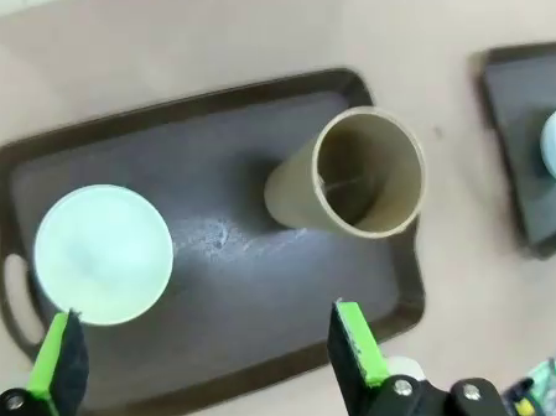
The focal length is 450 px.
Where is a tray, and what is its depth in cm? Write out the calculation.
Pixel: (238, 325)
Edges: (163, 105), (241, 393)
Apparent size = √((241 - 163)² + (393 - 105)²) = 298 px
True size ≈ 28.5 cm
Depth = focal length · true size / apparent size = 450 · 28.5 / 298 = 43.0 cm
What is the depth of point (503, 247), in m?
0.503
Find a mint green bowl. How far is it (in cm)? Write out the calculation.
Pixel: (103, 248)
Edges: (54, 205), (153, 304)
Apparent size = √((153 - 54)² + (304 - 205)²) = 140 px
True size ≈ 11.7 cm
Depth = focal length · true size / apparent size = 450 · 11.7 / 140 = 37.6 cm
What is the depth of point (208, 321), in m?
0.419
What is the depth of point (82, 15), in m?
0.432
